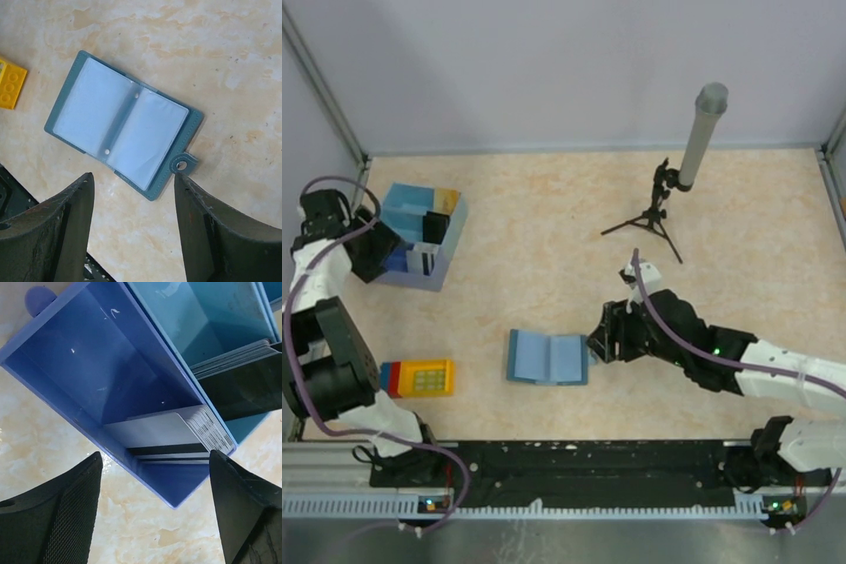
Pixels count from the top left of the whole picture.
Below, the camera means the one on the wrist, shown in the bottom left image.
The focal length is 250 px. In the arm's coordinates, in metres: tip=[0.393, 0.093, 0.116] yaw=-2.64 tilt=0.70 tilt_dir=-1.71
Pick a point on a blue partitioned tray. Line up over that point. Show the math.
Blue partitioned tray: pixel (81, 358)
Spot straight below the gripper: (110, 414)
Offset right in the picture ≈ -0.022 m
Offset up in the picture ≈ 0.050 m
Picture right, in the arm's axes = (cos(yaw), sin(yaw)) = (cos(-2.64), sin(-2.64)) = (-0.877, -0.481)
Picture up, in the arm's axes = (-sin(yaw), cos(yaw)) = (0.481, -0.877)
Move = offset right × picture right + offset up × picture up = -0.022 × (-0.877, -0.481) + 0.050 × (0.481, -0.877) = (0.043, -0.033) m
New position = tip + move = (0.393, 0.093) + (0.043, -0.033) = (0.436, 0.060) m
Length of the move = √(0.043² + (-0.033)²) = 0.054 m
Lined up before moving (within 0.02 m)? 0.054 ≥ 0.02, so no
